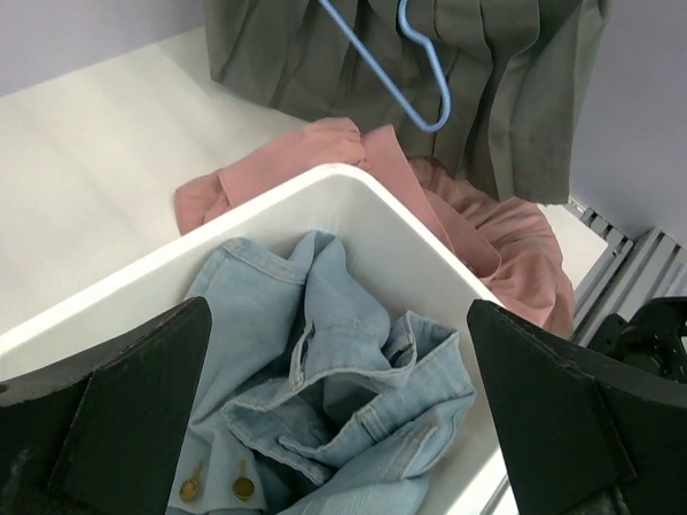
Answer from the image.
From the lens, pixel [257, 33] is about 59 centimeters away.
A string stretched from pixel [619, 482] to pixel [143, 510] would measure 10 centimeters.
The distance between the lens and pixel [143, 510] is 10 centimeters.
As for pixel [390, 103] and pixel [283, 411], the farther away is pixel [390, 103].
